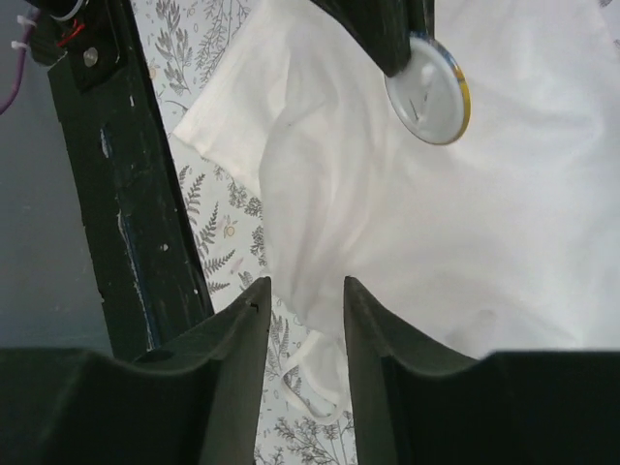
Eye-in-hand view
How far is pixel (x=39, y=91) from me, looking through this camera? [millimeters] 428 millimeters.
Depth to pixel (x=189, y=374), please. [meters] 0.054 meters.
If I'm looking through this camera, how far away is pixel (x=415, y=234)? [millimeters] 248 millimeters.
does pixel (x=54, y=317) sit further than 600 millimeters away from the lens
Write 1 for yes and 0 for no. 0
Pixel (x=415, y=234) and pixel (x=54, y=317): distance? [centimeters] 39.1 centimeters.
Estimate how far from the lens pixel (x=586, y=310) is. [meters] 0.207 meters.
